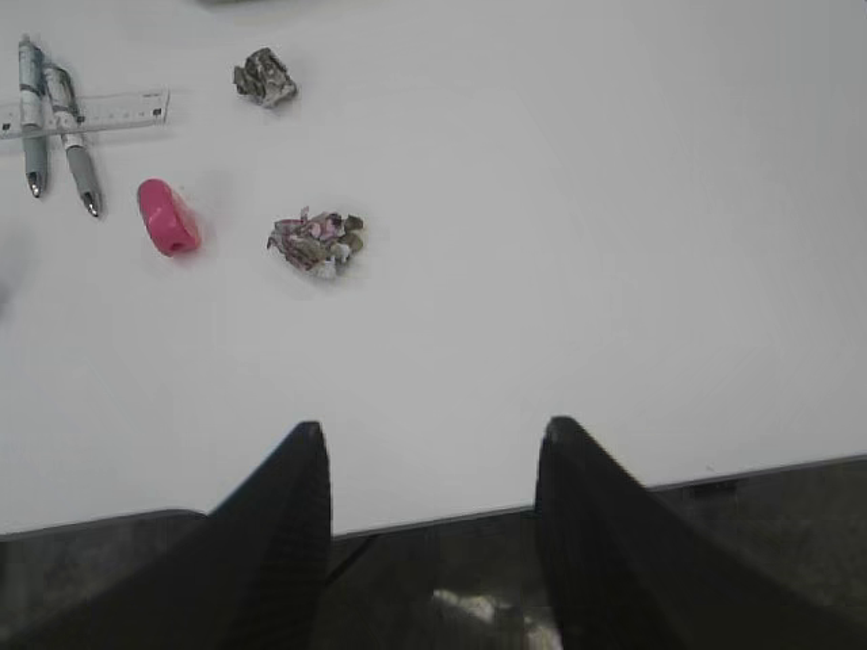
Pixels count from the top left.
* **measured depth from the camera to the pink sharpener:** 0.36 metres
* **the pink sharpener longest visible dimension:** 0.04 metres
